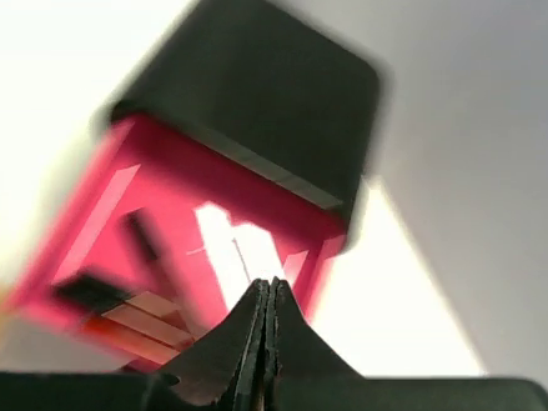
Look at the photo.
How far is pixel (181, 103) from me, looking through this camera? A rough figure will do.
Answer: 331 millimetres
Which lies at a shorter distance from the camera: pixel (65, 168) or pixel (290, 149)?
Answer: pixel (290, 149)
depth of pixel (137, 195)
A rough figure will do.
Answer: 345 millimetres
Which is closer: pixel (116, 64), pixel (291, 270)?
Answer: pixel (291, 270)
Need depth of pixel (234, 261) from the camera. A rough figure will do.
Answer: 351 millimetres
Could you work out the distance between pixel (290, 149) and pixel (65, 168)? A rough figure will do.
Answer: 249 millimetres
